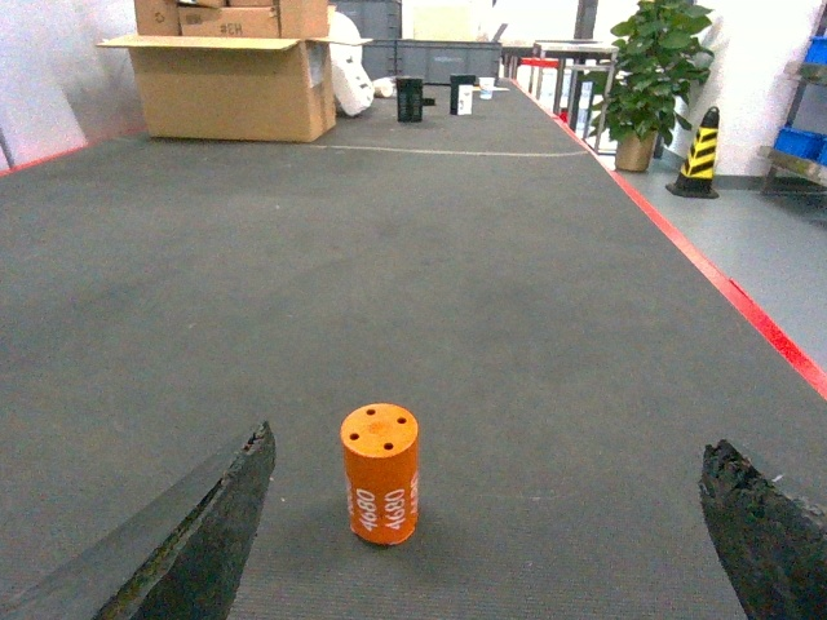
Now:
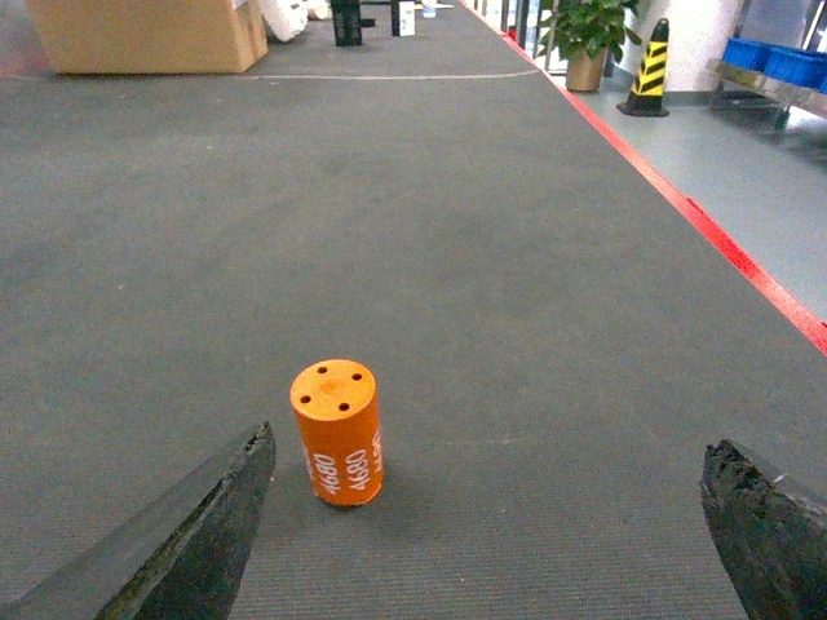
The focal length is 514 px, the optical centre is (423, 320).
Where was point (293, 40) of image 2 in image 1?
[360, 115]
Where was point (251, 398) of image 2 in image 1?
[300, 436]
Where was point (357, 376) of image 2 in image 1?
[402, 420]
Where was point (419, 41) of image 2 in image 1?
[475, 120]
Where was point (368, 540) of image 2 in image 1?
[399, 579]
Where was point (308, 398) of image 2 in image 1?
[356, 435]
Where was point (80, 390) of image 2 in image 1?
[149, 415]
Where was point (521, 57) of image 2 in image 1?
[571, 138]
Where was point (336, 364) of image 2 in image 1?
[384, 408]
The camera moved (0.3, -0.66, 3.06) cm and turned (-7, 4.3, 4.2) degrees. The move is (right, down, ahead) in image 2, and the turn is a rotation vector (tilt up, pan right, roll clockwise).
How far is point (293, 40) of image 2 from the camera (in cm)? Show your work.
Match in image 1: (360, 115)
Lens distortion: small
Without the rotation = (360, 115) rotated by (7, -4.3, -4.2) degrees = (297, 42)
Parallax in x = 297 - 293 = 4 px, too small to triangulate
Estimated depth ≈ 168.5 cm
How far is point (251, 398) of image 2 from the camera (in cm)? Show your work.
Match in image 1: (300, 436)
Lens distortion: small
Without the rotation = (300, 436) rotated by (7, -4.3, -4.2) degrees = (268, 383)
Parallax in x = 268 - 251 = 17 px
Pixels from centre = 268 - 423 = -155 px
Depth = (focal length · move right - pixels from centre · move ahead) / parallax = (514 · 0.3 - (-155) · 3.06) / 17 = (154.2 - (-474.3)) / 17 = 628.5 / 17 = 37.0 cm
